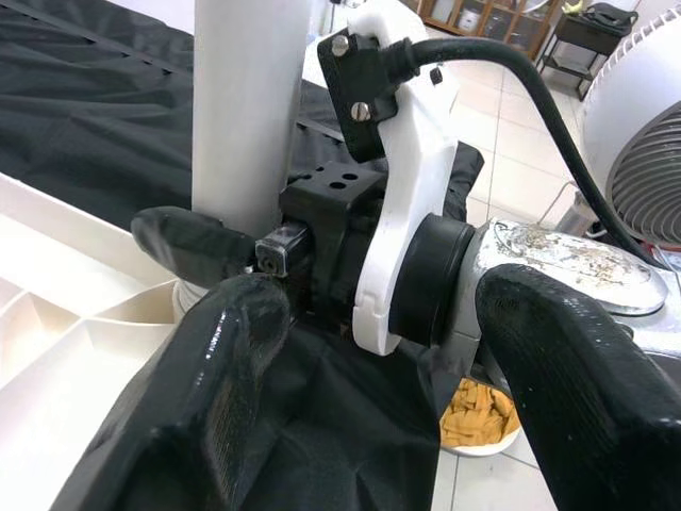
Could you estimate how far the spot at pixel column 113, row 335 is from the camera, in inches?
Approx. 7.0 in.

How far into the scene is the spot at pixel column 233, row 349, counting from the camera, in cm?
Approx. 6.8 cm.

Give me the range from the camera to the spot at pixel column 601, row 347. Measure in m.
Approx. 0.062 m.

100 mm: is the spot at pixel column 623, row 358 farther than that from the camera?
Nope.

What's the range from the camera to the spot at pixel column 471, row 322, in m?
Approx. 0.123 m.

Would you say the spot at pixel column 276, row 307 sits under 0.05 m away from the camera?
Nope.

